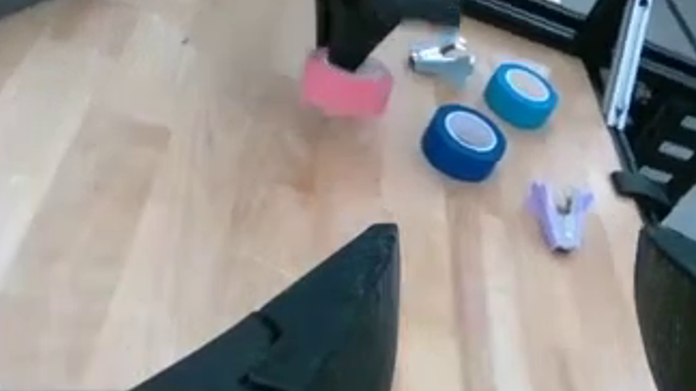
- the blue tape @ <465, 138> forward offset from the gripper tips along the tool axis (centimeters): 38.2
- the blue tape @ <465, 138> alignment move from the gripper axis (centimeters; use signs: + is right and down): (0.1, 12.8)
